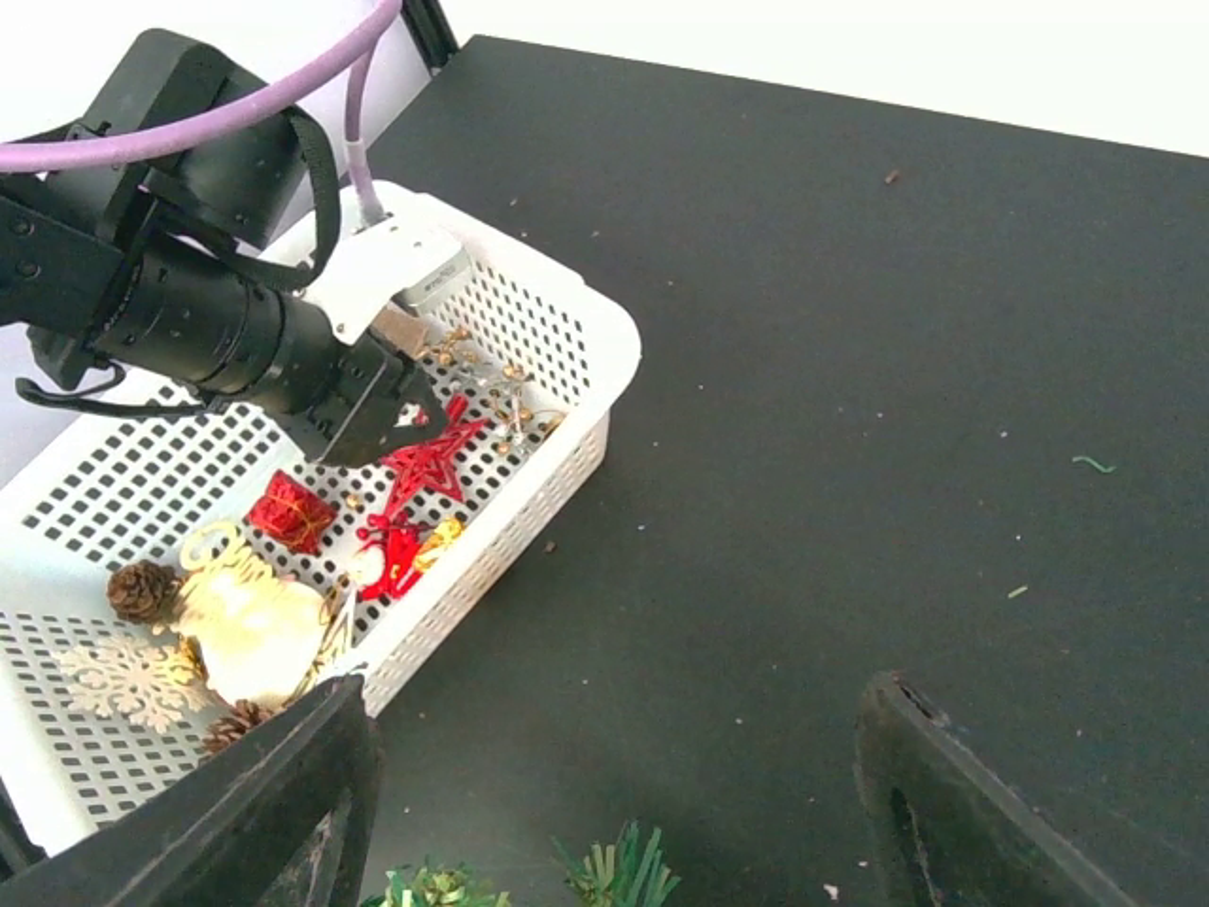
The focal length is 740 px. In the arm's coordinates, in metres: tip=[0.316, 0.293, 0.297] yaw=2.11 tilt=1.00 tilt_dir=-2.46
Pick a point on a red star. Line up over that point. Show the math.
Red star: pixel (425, 463)
Spot straight below the gripper: (758, 841)
Gap right in the image: about -0.182 m
Gap up in the image: about 0.212 m
Image right, in the arm's axes = (cos(yaw), sin(yaw)) = (cos(2.11), sin(2.11)) = (-0.513, 0.858)
Image up, in the arm's axes = (-sin(yaw), cos(yaw)) = (-0.858, -0.513)
Move = gap right * image right + gap up * image up = -0.182 * (-0.513, 0.858) + 0.212 * (-0.858, -0.513) = (-0.089, -0.265) m
Goal = tip + move = (0.316, 0.293) + (-0.089, -0.265) = (0.227, 0.028) m
Distance to move = sqrt((-0.089)^2 + (-0.265)^2) = 0.280 m
Lined up to begin with (within 0.02 m)? 0.280 >= 0.02, so no
